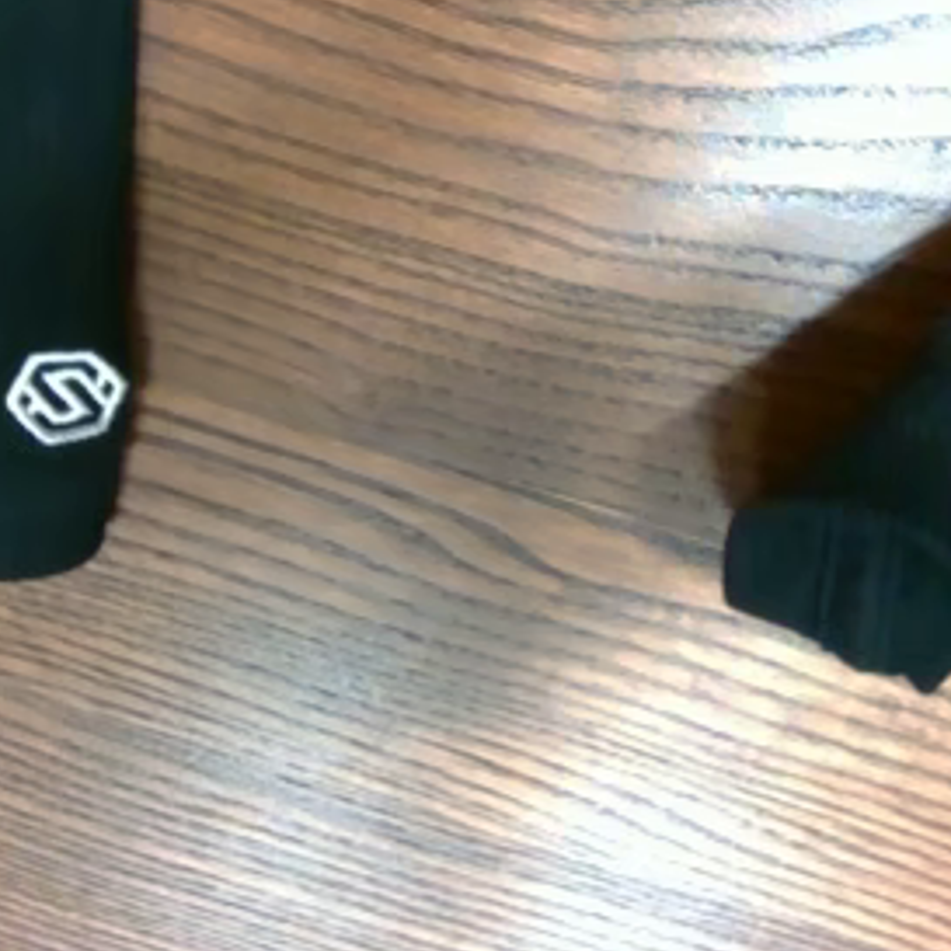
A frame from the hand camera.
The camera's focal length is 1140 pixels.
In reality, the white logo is 0.019 m wide.
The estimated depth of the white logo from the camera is 0.200 m.
